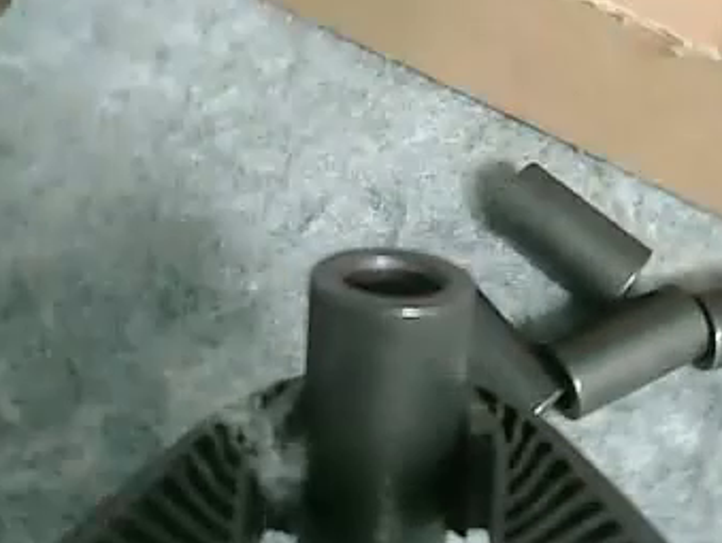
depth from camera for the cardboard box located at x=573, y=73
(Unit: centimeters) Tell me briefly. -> The cardboard box located at x=573, y=73 has a depth from the camera of 20.6 cm.
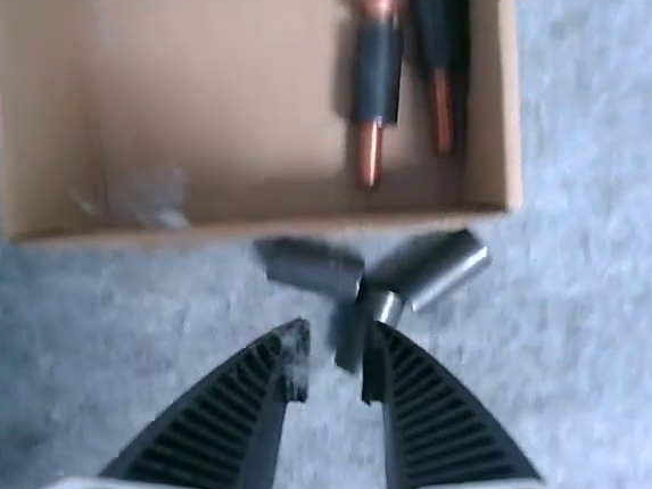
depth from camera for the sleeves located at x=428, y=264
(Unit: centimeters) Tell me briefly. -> The sleeves located at x=428, y=264 has a depth from the camera of 18.6 cm.
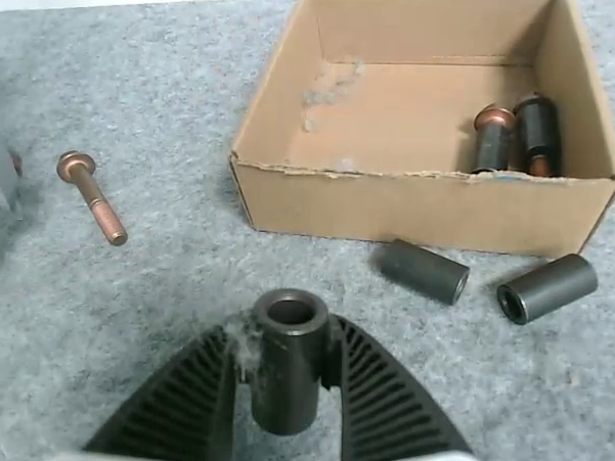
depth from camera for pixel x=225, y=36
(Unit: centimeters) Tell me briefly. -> Pixel x=225, y=36 has a depth from the camera of 37.3 cm.
